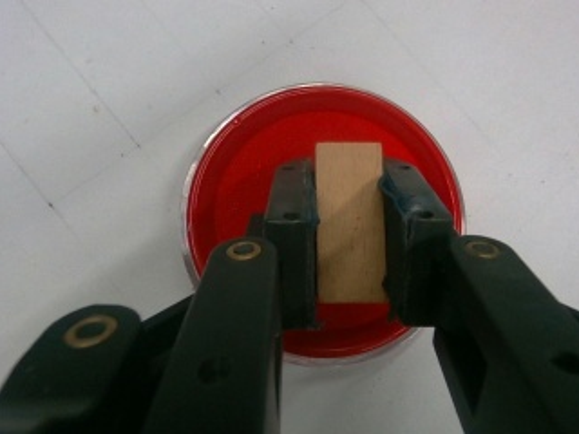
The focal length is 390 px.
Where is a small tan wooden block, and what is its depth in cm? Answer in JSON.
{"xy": [350, 161], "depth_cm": 9.5}
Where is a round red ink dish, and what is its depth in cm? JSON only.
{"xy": [304, 114], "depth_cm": 11.4}
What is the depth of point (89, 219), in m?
0.115
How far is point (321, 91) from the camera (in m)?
0.112
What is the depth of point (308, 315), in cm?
8.4
